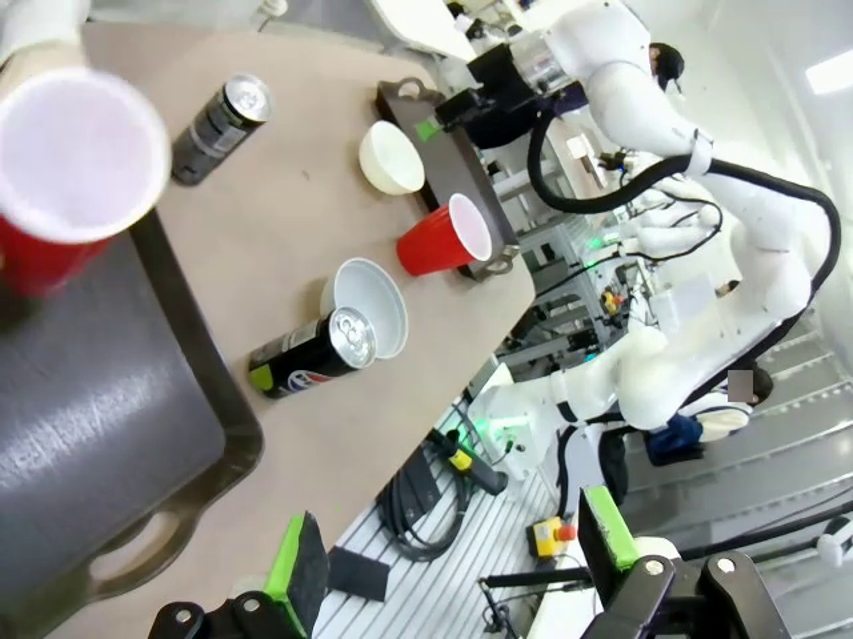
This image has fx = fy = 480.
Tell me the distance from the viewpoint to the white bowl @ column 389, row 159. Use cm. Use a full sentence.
In camera coordinates, the white bowl @ column 389, row 159 has a depth of 64.6 cm.
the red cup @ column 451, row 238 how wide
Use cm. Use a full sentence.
A gripper closing on the red cup @ column 451, row 238 needs an opening of about 8.0 cm.
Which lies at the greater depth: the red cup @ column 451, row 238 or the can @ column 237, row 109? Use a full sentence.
Of the red cup @ column 451, row 238 and the can @ column 237, row 109, the one with the larger depth is the red cup.
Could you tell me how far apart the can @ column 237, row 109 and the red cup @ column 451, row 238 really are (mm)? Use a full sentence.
The red cup @ column 451, row 238 lies at a distance from the can @ column 237, row 109 of about 324 mm.
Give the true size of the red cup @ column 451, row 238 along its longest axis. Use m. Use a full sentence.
Along its longest axis, the red cup @ column 451, row 238 measures 0.127 m.
